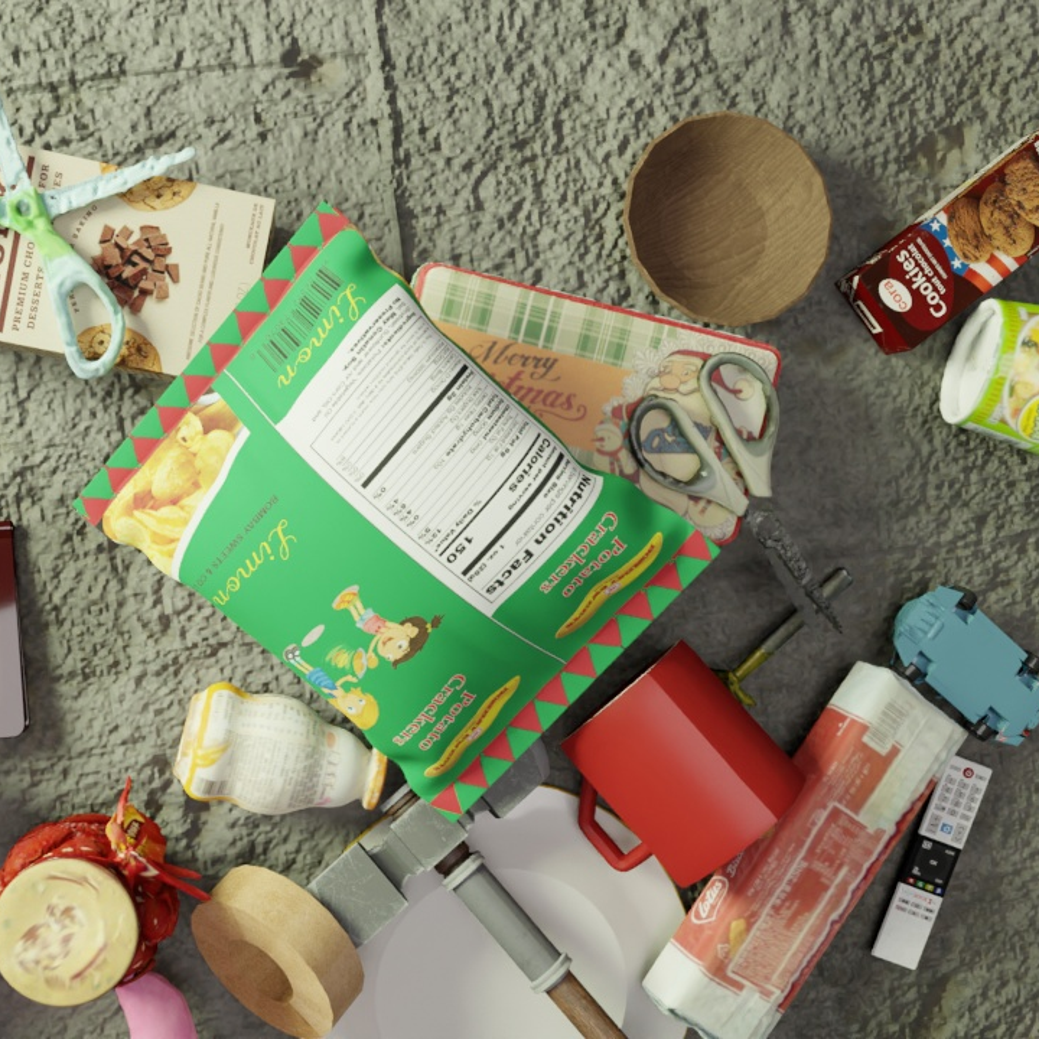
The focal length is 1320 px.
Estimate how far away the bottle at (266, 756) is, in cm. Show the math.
Edge pixels: (182, 734), (385, 780)
True size parallel to the image plane ~ 11.0 cm
Size in pixels = sqrt((385 - 182)**2 + (780 - 734)**2) = 208 px
Depth = focal length * true size / size in pixels = 1320 * 11.0 / 208 = 69.8 cm
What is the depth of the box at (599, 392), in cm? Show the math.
Edge pixels: (412, 280), (780, 376)
True size parallel to the image plane ~ 20.5 cm
Size in pixels = sqrt((780 - 412)**2 + (376 - 280)**2) = 380 px
Depth = focal length * true size / size in pixels = 1320 * 20.5 / 380 = 71.2 cm
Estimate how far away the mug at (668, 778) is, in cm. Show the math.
Edge pixels: (595, 847), (749, 714)
True size parallel to the image plane ~ 10.9 cm
Size in pixels = sqrt((749 - 595)**2 + (847 - 714)**2) = 203 px
Depth = focal length * true size / size in pixels = 1320 * 10.9 / 203 = 70.9 cm
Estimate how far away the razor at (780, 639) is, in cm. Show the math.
Edge pixels: (729, 690), (853, 579)
True size parallel to the image plane ~ 9.3 cm
Size in pixels = sqrt((853 - 729)**2 + (690 - 579)**2) = 166 px
Depth = focal length * true size / size in pixels = 1320 * 9.3 / 166 = 74.0 cm
